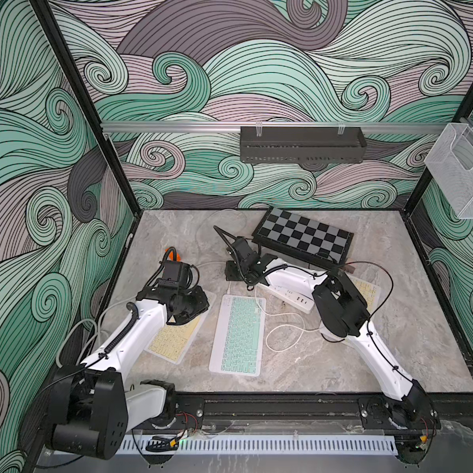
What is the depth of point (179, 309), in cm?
65.7
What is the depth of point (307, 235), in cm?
110.2
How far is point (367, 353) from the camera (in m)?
0.636
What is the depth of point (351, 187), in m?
1.213
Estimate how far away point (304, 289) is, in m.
0.654
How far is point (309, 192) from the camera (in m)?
1.231
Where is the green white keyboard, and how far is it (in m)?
(237, 349), 0.855 m
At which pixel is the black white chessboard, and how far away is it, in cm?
(279, 229), 112.1 cm
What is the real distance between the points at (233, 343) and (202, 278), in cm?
26.4
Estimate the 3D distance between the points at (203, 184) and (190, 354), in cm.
66.2
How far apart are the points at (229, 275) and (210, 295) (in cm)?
11.7
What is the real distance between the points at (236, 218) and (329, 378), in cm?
69.0
